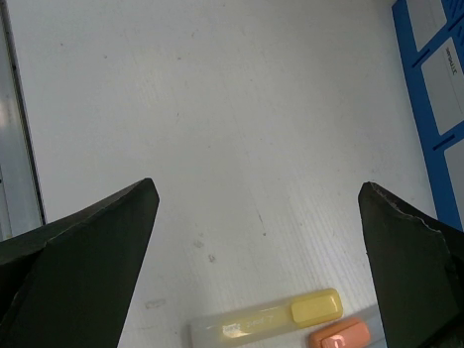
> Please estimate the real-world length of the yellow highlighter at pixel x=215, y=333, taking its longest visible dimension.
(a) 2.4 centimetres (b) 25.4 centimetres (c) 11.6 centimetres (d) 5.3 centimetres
c
